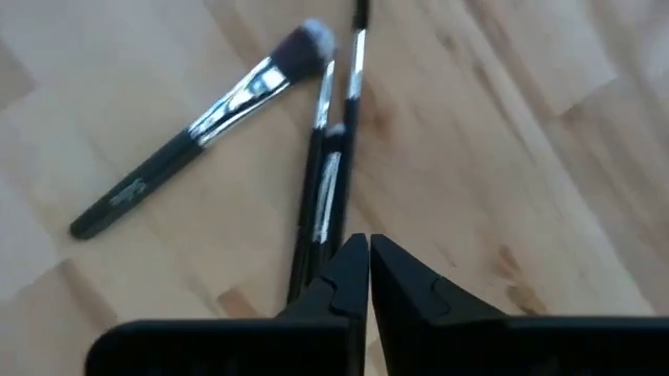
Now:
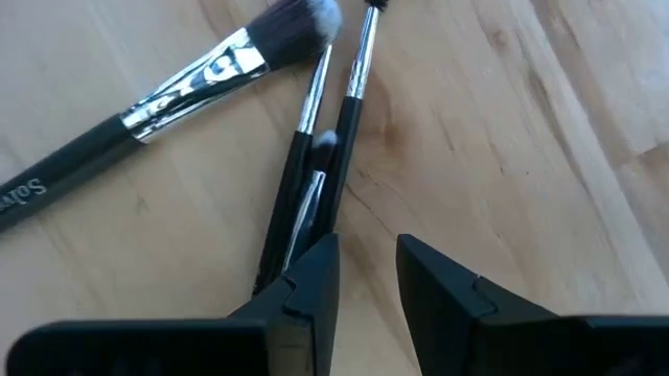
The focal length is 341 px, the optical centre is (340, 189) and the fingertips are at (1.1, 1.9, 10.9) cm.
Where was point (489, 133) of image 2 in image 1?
[451, 114]
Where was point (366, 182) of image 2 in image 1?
[365, 157]
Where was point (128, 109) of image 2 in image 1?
[191, 125]
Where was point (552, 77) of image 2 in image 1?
[490, 66]
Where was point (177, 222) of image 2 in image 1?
[233, 203]
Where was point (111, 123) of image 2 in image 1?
[181, 136]
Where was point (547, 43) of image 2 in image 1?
[485, 42]
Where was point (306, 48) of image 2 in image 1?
[313, 66]
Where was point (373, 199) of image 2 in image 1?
[371, 168]
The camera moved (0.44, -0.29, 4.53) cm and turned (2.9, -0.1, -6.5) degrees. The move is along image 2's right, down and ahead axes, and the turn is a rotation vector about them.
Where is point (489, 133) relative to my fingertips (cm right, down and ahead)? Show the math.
Match in image 1: (451, 114)
Lens distortion: small
Without the rotation = (451, 114) rotated by (-2.9, 0.1, 6.5) degrees = (457, 145)
Shift in x = 457 − 489 = -32 px
Pixels from centre = 457 − 340 = 117 px
Depth = (focal length × move right − pixels from centre × move ahead) / shift = (341 × 0.44 − 117 × 4.53) / (-32) = (150.04 − 530.01) / (-32) = -379.97 / (-32) = 11.9 cm
Right of the camera = (x − centre x) × depth / focal length = (489 − 340) × 11.9 / 341 = 5.2 cm
Down from the camera = (y − centre y) × depth / focal length = (133 − 189) × 11.9 / 341 = -2.0 cm
From the fingertips = (right, down, depth) − fingertips = (5.2, -2.0, 11.9) − (1.1, 1.9, 10.9) = (4.1, -3.9, 1.0) cm
Would the fingertips close on that exact spot? no
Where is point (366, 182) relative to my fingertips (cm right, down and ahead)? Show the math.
Match in image 1: (365, 157)
Lens distortion: small
Without the rotation = (365, 157) rotated by (-2.9, 0.1, 6.5) degrees = (368, 177)
Shift in y = 177 − 182 = -5 px, too small to triangulate
Depth ≈ 11.4 cm
Right of the camera = (x − centre x) × depth / focal length = (366 − 340) × 11.4 / 341 = 0.9 cm
Down from the camera = (y − centre y) × depth / focal length = (182 − 189) × 11.4 / 341 = -0.2 cm
From the fingertips = (right, down, depth) − fingertips = (0.9, -0.2, 11.4) − (1.1, 1.9, 10.9) = (-0.2, -2.1, 0.5) cm
Would the fingertips close on that exact spot? maybe
